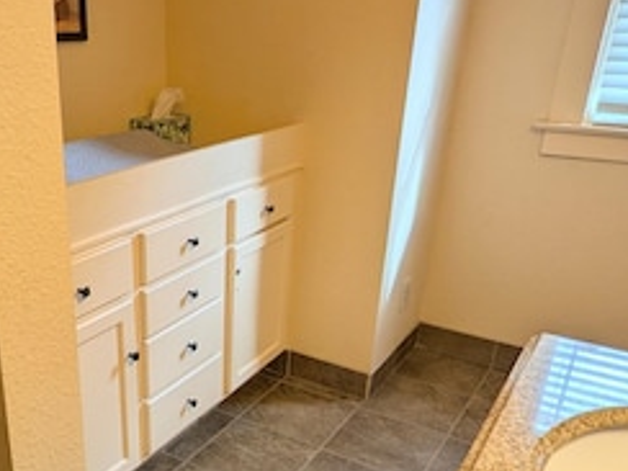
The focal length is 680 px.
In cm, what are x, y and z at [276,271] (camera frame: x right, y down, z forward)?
(-15, 13, 246)

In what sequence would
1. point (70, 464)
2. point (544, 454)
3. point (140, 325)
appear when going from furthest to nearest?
point (140, 325)
point (70, 464)
point (544, 454)

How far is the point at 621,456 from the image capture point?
1.03m

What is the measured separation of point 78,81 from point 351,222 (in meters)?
1.03

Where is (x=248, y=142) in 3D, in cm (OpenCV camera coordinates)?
(-21, -27, 211)

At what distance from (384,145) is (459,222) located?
0.72m

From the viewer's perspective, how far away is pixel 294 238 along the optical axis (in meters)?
2.53

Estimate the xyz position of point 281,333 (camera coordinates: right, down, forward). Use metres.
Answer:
(-0.13, 0.38, 2.62)

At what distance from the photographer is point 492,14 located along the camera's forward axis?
105 inches

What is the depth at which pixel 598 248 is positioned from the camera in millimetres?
2736

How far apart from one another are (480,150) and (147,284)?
1517 millimetres

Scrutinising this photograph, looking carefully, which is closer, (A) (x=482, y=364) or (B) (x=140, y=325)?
(B) (x=140, y=325)

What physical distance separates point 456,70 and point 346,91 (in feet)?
1.86

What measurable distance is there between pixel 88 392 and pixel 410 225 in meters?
1.41

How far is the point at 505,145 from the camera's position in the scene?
2.75 meters

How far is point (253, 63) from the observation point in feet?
8.01

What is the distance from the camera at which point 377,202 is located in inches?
93.6

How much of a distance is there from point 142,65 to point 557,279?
1734 millimetres

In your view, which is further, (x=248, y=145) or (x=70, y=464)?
(x=248, y=145)

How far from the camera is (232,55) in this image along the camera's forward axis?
2469mm

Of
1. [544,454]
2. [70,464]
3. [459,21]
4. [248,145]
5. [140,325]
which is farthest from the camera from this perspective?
[459,21]

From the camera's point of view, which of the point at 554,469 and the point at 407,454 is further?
the point at 407,454

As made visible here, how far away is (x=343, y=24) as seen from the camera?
2.27 meters
